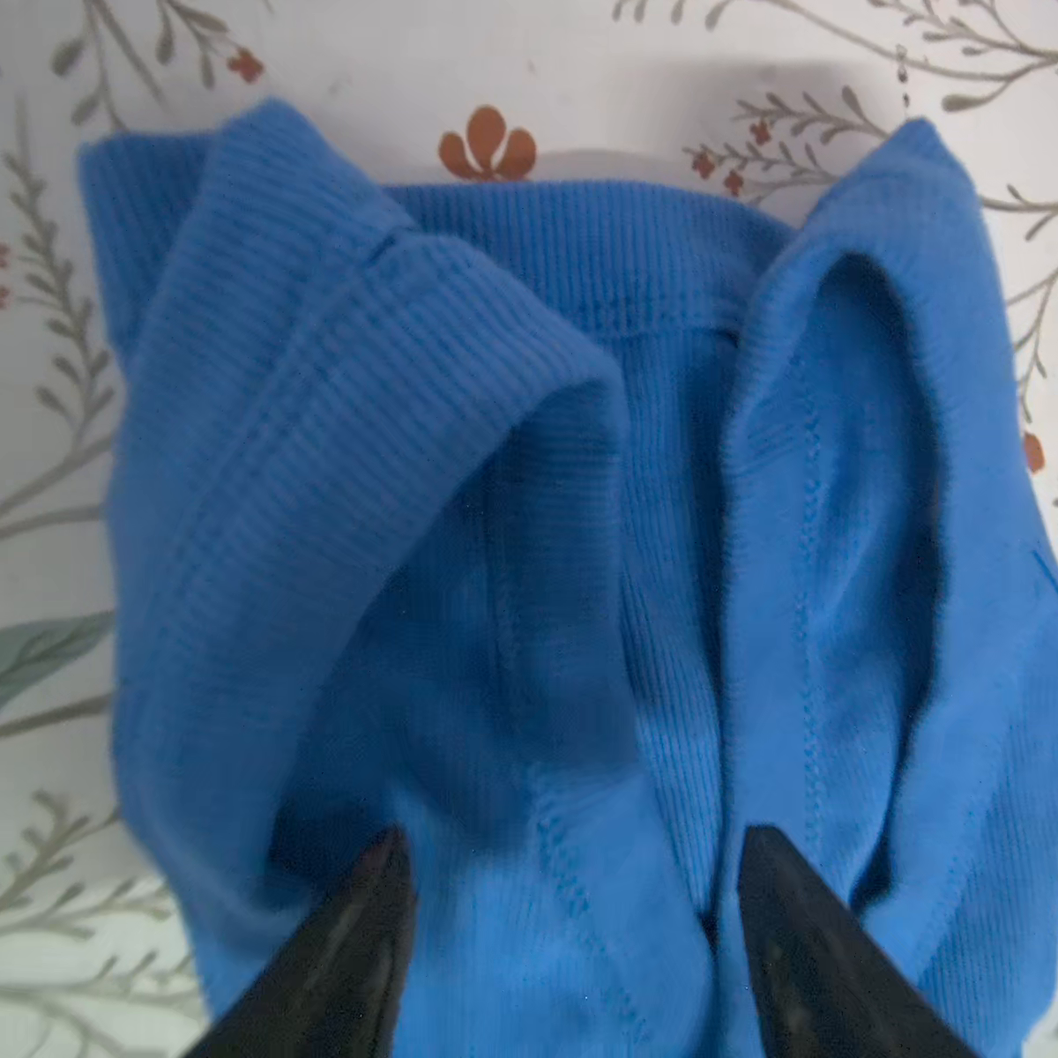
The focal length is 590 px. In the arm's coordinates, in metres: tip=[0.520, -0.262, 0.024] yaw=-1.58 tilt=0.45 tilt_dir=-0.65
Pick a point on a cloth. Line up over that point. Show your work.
Cloth: at (644, 674)
Going straight down, the gripper lands at: (553, 796)
Gap right in the picture ≈ 0.013 m
Gap up in the picture ≈ 0.026 m
Picture right, in the arm's axes = (cos(yaw), sin(yaw)) = (cos(-1.58), sin(-1.58)) = (-0.009, -1.000)
Picture up, in the arm's axes = (-sin(yaw), cos(yaw)) = (1.000, -0.009)
Move = gap right × picture right + gap up × picture up = 0.013 × (-0.009, -1.000) + 0.026 × (1.000, -0.009) = (0.026, -0.013) m
New position = tip + move = (0.520, -0.262) + (0.026, -0.013) = (0.546, -0.275) m
Distance to move = √(0.026² + (-0.013)²) = 0.029 m
Lined up before moving (within 0.02 m)? 0.029 ≥ 0.02, so no
